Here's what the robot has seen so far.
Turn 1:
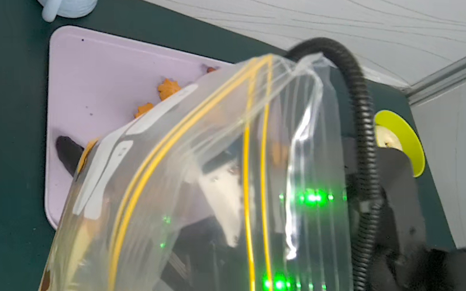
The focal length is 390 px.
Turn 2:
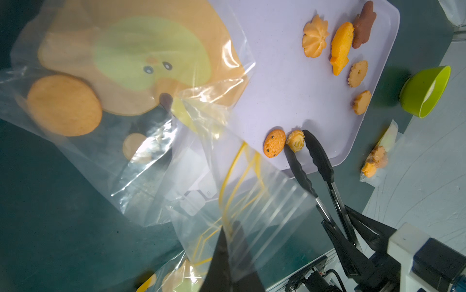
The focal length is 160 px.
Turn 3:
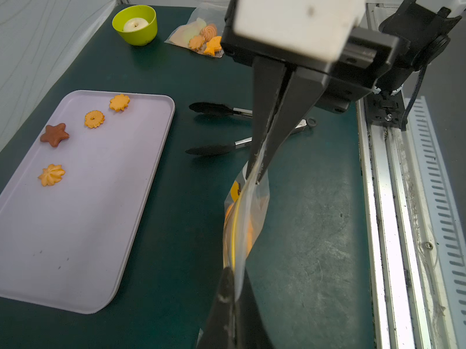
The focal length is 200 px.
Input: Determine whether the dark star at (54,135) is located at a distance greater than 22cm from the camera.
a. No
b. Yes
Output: b
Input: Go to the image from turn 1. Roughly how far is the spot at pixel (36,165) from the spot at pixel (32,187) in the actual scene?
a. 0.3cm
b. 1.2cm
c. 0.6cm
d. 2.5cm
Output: d
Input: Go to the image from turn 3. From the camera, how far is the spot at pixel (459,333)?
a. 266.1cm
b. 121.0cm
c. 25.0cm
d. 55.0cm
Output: c
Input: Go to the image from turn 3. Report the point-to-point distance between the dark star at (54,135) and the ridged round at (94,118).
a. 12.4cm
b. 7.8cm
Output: b
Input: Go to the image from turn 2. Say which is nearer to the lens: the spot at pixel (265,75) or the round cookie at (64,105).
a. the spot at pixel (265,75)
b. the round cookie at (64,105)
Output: b
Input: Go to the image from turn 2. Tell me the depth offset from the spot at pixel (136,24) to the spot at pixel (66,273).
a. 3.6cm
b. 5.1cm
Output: b
